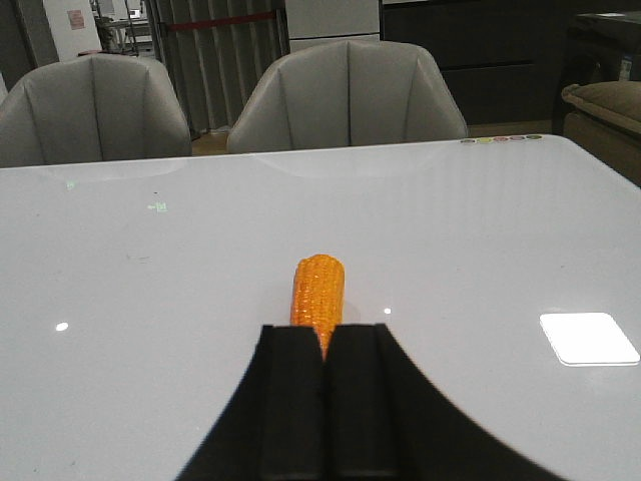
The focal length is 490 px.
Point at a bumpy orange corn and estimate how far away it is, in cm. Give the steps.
Position in the image: (318, 281)
Edge pixels: (291, 302), (341, 307)
Apparent size = sqrt((341 - 291)^2 + (307 - 302)^2) = 50 px
Real size: about 4.0 cm
Depth = focal length * real size / apparent size = 490 * 4.0 / 50 = 39.2 cm
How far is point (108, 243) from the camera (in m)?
0.60
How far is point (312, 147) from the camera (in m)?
1.07
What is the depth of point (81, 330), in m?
0.44
